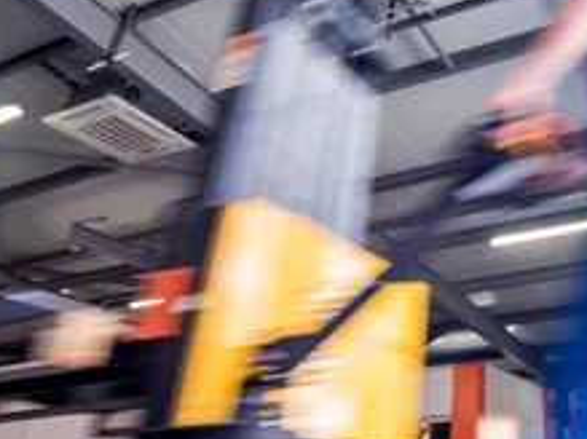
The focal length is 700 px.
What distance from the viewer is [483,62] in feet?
17.0

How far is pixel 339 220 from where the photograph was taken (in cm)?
284

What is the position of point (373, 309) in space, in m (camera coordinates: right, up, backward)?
(0.30, -0.31, -2.47)

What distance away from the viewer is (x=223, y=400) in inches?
79.4

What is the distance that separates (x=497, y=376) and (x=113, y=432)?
8005 millimetres

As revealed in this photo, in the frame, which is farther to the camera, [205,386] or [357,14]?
[357,14]

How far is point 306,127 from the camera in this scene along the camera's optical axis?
2.80m

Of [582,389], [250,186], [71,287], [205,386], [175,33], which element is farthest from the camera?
[71,287]

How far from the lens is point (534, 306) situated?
11.1 metres

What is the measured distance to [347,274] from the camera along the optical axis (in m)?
2.46

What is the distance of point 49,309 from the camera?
2.49 metres

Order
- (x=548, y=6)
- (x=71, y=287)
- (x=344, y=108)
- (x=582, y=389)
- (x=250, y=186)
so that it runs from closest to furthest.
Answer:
(x=582, y=389), (x=250, y=186), (x=344, y=108), (x=548, y=6), (x=71, y=287)

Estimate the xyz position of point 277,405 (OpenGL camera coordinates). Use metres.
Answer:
(-0.02, -0.49, -1.96)

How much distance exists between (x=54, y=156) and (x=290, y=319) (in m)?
5.85

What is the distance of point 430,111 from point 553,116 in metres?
4.58

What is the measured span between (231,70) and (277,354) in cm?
115

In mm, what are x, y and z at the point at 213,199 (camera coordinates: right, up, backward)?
(-233, 71, -2319)

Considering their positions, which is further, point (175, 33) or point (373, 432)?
point (175, 33)

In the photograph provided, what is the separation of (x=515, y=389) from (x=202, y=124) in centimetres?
586

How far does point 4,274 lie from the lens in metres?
10.2

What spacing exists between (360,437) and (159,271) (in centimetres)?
85

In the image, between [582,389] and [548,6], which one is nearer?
[582,389]

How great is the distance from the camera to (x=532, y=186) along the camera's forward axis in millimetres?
1683
